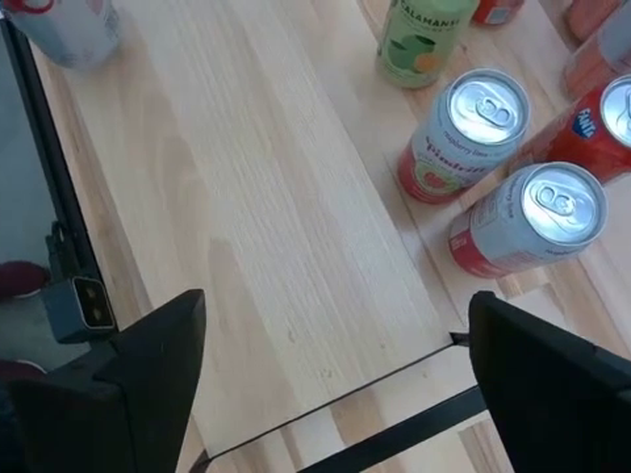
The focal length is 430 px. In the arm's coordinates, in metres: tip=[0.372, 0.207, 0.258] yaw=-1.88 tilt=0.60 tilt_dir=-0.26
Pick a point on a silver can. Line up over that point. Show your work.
Silver can: at (72, 26)
Spot straight below the gripper: (324, 330)
Offset right in the picture ≈ -0.176 m
Offset up in the picture ≈ 0.203 m
Picture right, in the arm's axes = (cos(yaw), sin(yaw)) = (cos(-1.88), sin(-1.88)) = (-0.304, -0.953)
Picture up, in the arm's axes = (-sin(yaw), cos(yaw)) = (0.953, -0.304)
Move = offset right * picture right + offset up * picture up = -0.176 * (-0.304, -0.953) + 0.203 * (0.953, -0.304) = (0.247, 0.106) m
New position = tip + move = (0.372, 0.207) + (0.247, 0.106) = (0.619, 0.313) m
Length of the move = sqrt(0.247^2 + 0.106^2) = 0.269 m
Lined up before the move (within 0.02 m)? 0.269 >= 0.02, so no
